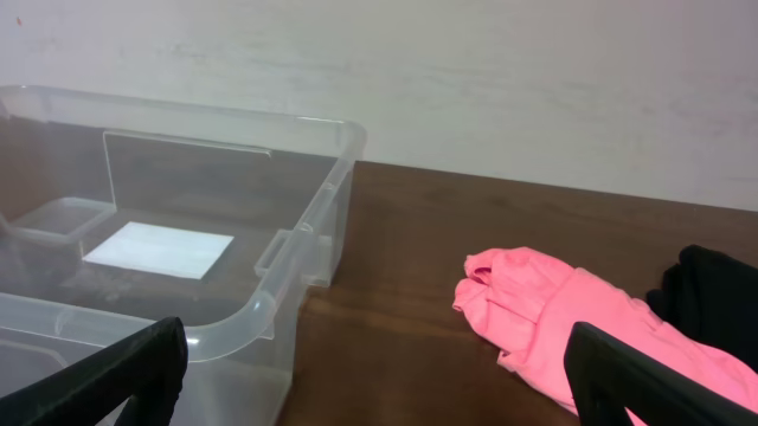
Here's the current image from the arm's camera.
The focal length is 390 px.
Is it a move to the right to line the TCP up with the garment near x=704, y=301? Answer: yes
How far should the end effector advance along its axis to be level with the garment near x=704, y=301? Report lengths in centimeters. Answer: 18.2 cm
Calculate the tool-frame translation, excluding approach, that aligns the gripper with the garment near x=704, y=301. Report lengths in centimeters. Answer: 26.6 cm to the right, 12.4 cm down
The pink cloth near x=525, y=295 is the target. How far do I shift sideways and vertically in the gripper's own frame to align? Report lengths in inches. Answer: 4.6 in to the right, 4.5 in down
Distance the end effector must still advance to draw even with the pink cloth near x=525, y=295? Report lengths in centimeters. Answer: 17.5 cm
